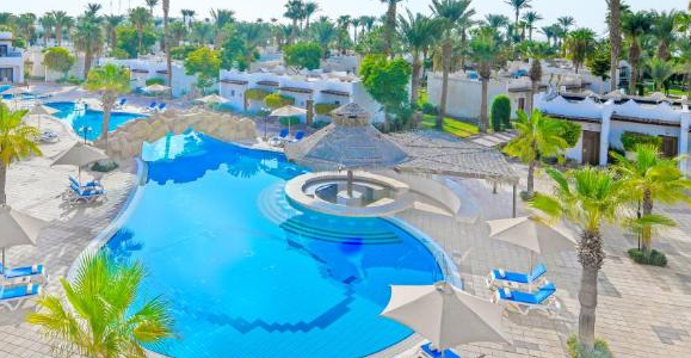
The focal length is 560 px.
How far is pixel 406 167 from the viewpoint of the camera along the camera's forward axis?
25.4 m

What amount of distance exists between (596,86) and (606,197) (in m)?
37.8

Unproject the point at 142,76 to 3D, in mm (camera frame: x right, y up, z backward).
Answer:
(-21669, 10867, -56560)

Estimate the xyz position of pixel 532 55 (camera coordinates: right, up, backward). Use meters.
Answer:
(15.89, 10.78, -49.58)

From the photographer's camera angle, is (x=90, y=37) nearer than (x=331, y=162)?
No

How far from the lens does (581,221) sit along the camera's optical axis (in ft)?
41.1

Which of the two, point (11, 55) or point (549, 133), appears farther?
point (11, 55)

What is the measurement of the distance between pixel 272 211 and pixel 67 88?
47106 millimetres

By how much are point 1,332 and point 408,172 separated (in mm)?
17462

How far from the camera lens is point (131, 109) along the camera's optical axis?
4675 cm

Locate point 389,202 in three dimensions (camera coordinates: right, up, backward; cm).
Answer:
(168, -88, -2304)

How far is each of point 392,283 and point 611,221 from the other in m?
6.66

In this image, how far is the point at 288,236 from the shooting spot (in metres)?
20.0

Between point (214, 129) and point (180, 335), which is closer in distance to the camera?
point (180, 335)

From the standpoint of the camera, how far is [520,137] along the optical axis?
76.4ft

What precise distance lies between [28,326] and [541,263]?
14.3 meters

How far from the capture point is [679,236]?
66.9 feet

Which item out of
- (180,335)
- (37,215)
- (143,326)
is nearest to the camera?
(143,326)

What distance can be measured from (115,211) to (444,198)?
1313 cm

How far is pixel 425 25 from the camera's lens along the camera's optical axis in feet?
126

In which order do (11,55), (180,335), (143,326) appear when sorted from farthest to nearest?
1. (11,55)
2. (180,335)
3. (143,326)

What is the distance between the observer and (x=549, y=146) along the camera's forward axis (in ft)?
75.8

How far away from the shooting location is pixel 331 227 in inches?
824
